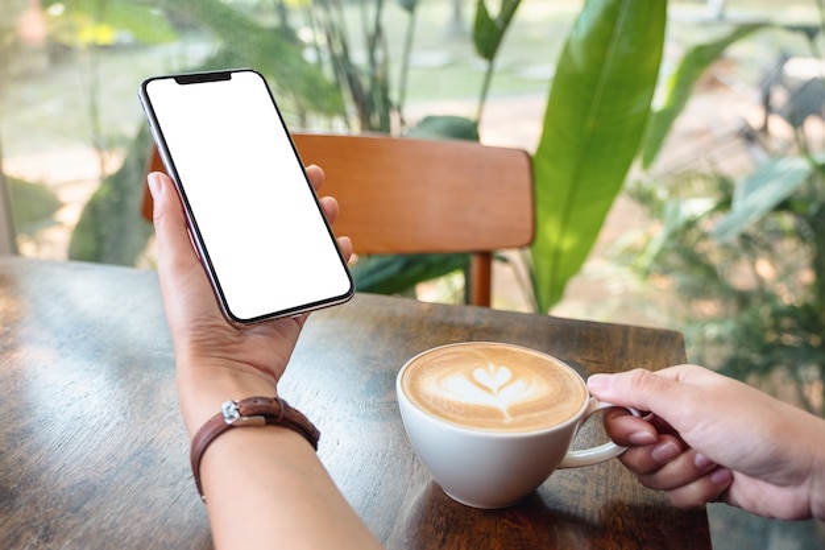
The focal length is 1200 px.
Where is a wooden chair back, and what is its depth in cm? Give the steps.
Position in the image: (423, 197)
Edges: (154, 152), (531, 218)
Apparent size = √((531 − 154)² + (218 − 152)²) = 383 px
Real size ≈ 36.7 cm
Depth = focal length × real size ÷ apparent size = 1200 × 36.7 ÷ 383 = 115.0 cm
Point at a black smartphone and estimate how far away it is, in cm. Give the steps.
Position in the image: (245, 195)
Edges: (185, 74), (303, 311)
Apparent size = √((303 − 185)² + (311 − 74)²) = 265 px
Real size ≈ 16.9 cm
Depth = focal length × real size ÷ apparent size = 1200 × 16.9 ÷ 265 = 76.5 cm
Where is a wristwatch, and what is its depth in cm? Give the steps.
Position in the image: (249, 418)
Edges: (193, 443), (298, 410)
Apparent size = √((298 − 193)² + (443 − 410)²) = 110 px
Real size ≈ 5.9 cm
Depth = focal length × real size ÷ apparent size = 1200 × 5.9 ÷ 110 = 64.4 cm
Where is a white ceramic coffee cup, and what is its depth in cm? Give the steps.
Position in the image: (496, 450)
Edges: (409, 437), (622, 450)
Apparent size = √((622 − 409)² + (450 − 437)²) = 213 px
Real size ≈ 11.4 cm
Depth = focal length × real size ÷ apparent size = 1200 × 11.4 ÷ 213 = 64.2 cm
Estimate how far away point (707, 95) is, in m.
1.608
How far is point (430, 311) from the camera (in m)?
0.916
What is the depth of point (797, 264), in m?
1.525
